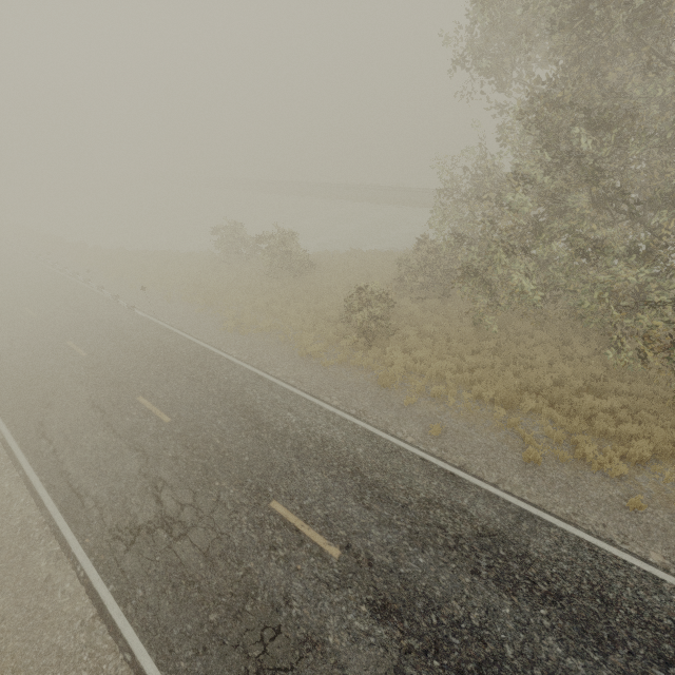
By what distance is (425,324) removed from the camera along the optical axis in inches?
624

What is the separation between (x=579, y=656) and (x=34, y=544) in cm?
1255

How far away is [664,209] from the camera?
29.5ft

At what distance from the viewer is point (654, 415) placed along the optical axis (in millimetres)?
10664

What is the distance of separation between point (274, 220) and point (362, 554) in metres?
34.6

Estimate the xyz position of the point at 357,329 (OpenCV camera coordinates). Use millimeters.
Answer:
(922, -374, 15945)

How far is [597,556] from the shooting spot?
7391mm

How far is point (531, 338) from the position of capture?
1420 cm

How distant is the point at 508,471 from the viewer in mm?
9414

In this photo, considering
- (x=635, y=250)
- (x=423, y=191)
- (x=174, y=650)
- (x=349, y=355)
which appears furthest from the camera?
(x=423, y=191)

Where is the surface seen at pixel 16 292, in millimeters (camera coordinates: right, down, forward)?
(-21960, -3065, 23078)

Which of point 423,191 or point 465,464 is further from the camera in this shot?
point 423,191

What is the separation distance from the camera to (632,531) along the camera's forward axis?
7.91 meters

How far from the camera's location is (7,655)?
695cm

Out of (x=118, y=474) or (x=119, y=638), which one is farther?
(x=118, y=474)

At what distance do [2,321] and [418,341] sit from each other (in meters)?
23.4

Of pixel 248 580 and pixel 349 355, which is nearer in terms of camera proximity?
pixel 248 580

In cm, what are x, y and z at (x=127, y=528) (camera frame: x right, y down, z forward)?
(-545, 495, 873)

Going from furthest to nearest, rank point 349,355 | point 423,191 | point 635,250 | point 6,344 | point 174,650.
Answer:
point 423,191 → point 6,344 → point 349,355 → point 635,250 → point 174,650

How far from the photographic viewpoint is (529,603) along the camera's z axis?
22.1 ft

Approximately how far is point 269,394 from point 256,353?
10.5 feet

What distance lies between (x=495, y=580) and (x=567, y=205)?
33.9ft
